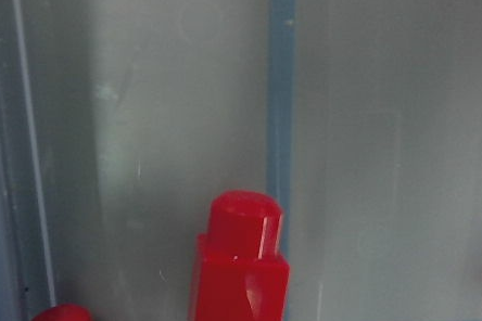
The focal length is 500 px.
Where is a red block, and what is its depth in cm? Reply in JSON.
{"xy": [242, 271], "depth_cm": 17.0}
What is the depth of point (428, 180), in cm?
20.5
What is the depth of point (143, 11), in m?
0.18
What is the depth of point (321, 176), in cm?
20.2
